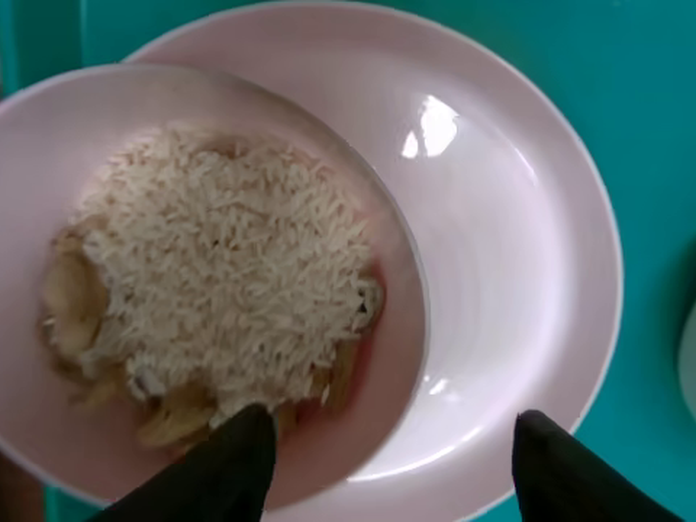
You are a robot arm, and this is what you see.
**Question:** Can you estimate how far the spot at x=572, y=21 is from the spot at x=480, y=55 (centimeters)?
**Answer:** I get 3.4cm.

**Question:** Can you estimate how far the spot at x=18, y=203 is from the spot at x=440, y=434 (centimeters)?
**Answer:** I get 15.4cm.

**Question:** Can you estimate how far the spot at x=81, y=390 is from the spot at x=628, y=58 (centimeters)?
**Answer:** I get 19.5cm.

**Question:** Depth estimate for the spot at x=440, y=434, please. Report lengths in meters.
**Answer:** 0.180m, roughly.

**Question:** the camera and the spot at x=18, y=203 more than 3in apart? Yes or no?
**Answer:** yes

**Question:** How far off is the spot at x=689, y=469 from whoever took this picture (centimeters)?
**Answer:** 19.0cm.

